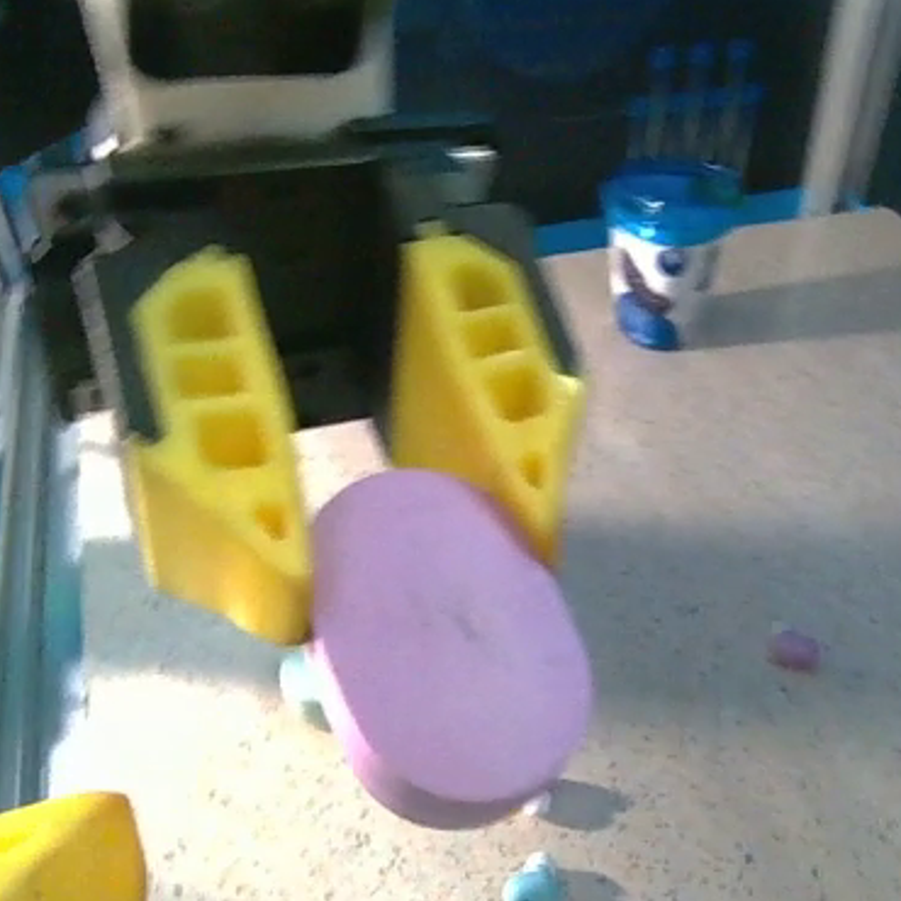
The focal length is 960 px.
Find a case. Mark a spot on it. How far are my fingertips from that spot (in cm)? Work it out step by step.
Where the fingertips would meet: pixel (526, 841), depth ≈ 9.3 cm
Case: pixel (446, 636), depth ≈ 14.6 cm
Ahead = object depth − fingertip depth = 14.6 − 9.3 = 5.3 cm
Right of the fingertips ≈ -1.1 cm
Down from the fingertips ≈ -1.2 cm
Total distance = √(ahead² + right² + down²) = √(5.3² + (-1.1)² + (-1.2)²) = 5.5 cm
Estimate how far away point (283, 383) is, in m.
0.211
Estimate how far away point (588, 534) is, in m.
0.534
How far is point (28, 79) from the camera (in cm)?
25.1
